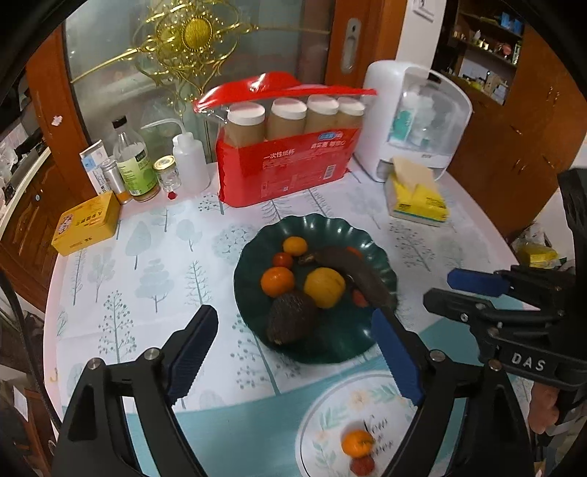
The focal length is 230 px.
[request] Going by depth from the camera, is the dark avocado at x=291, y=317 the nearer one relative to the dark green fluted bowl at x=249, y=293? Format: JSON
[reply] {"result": true}
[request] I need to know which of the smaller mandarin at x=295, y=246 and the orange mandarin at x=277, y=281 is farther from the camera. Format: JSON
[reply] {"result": "smaller mandarin"}
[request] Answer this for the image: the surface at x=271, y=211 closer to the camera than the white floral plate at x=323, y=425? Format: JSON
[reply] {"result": false}
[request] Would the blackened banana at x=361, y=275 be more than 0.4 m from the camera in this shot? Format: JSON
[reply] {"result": false}
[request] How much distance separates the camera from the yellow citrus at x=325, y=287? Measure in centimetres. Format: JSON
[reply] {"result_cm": 27.9}
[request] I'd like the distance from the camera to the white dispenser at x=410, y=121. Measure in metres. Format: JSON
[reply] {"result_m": 0.436}
